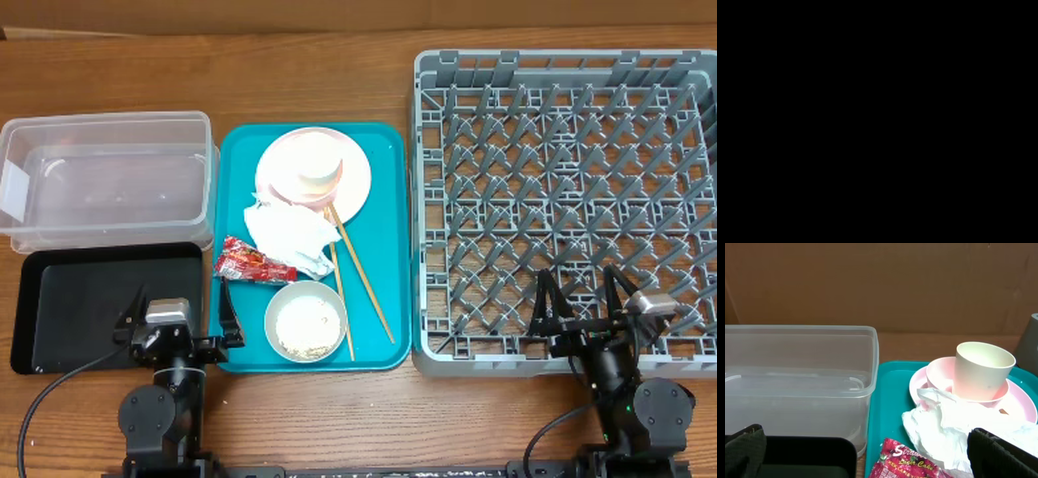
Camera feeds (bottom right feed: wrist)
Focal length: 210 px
Query: How far apart are the jaw tips and the pink bowl at 939,376? No need to be exact. Write numbers in words.
Result: three hundred nineteen millimetres
Query: How long is a straight line from the fingertips to the small white cup at 984,370? No need to be exact. Write numbers in words.
Result: two hundred forty millimetres
